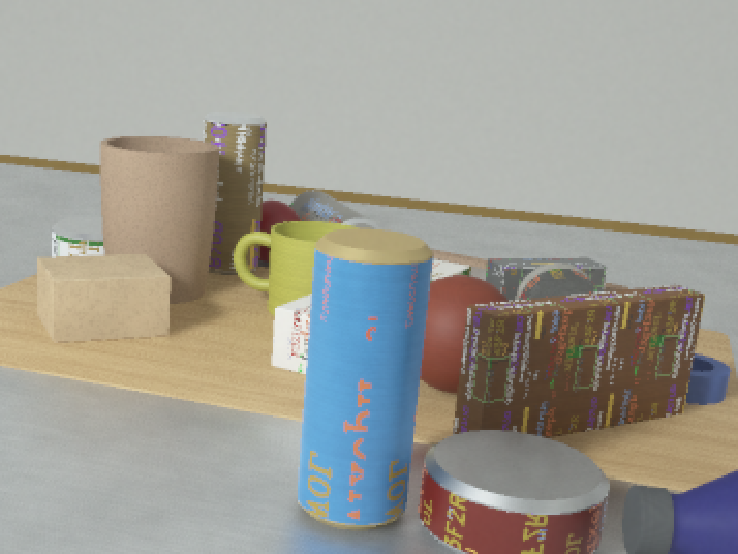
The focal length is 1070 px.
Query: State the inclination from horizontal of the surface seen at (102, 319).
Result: 90 deg.
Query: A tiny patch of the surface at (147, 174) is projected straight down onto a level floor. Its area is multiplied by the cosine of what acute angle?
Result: 89 deg.
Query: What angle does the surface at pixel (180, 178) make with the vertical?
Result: 1 deg.
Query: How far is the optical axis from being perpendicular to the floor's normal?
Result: 14 deg.
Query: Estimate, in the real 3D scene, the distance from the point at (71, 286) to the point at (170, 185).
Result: 126mm.
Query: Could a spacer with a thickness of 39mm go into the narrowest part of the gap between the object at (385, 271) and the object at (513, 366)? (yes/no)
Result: Yes.
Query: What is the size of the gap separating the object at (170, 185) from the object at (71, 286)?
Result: 13mm.
